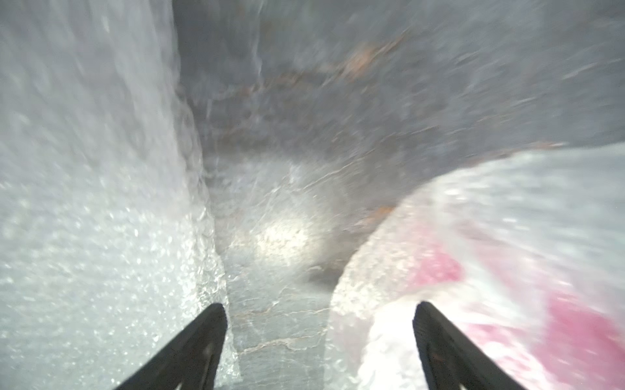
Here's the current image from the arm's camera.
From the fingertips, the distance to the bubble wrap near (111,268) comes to 136 mm.
